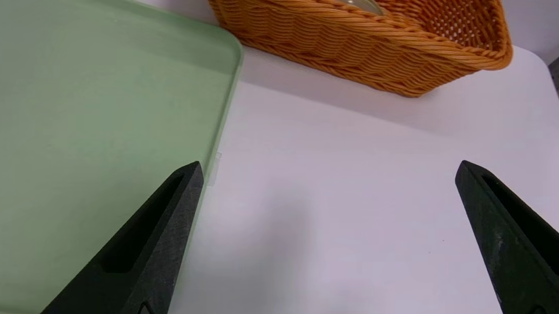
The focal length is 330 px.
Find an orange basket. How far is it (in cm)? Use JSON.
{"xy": [368, 46], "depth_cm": 29.0}
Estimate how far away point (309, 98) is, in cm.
32.0
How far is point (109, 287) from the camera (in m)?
0.068
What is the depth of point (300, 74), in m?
0.332
